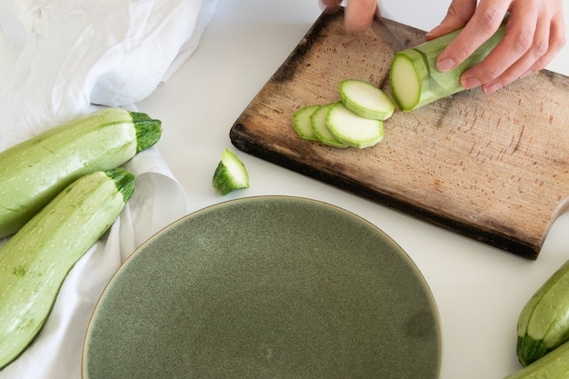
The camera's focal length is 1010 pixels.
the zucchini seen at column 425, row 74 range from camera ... 0.86 m
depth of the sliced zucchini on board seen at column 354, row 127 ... 0.84 m
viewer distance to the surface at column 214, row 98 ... 0.91 m
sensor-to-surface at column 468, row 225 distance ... 0.80 m
